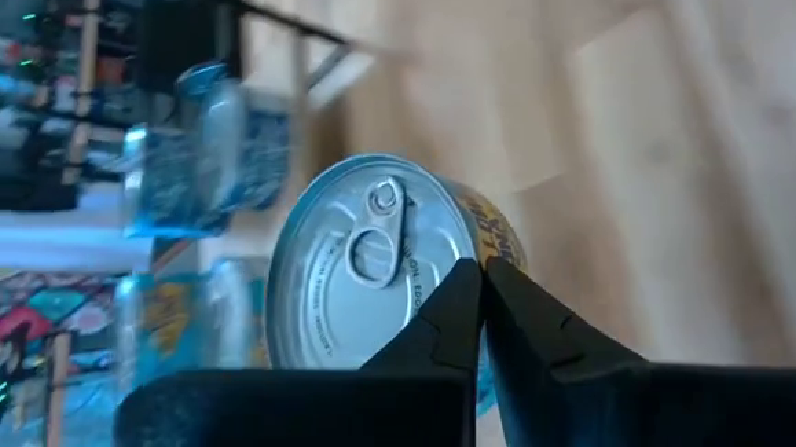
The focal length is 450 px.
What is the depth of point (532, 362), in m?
0.065
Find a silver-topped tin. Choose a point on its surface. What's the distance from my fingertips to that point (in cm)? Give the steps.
Where the fingertips would meet: at (484, 281), depth ~ 11.0 cm
Silver-topped tin: at (162, 213), depth ~ 31.7 cm
Forward = object depth - fingertip depth = 31.7 - 11.0 = 20.7 cm
Right of the fingertips ~ -21.1 cm
Down from the fingertips ~ -1.2 cm
Distance = sqrt(forward**2 + right**2 + down**2) = sqrt(20.7**2 + (-21.1)**2 + (-1.2)**2) = 29.6 cm
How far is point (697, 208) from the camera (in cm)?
15.0
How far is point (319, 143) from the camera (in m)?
0.353
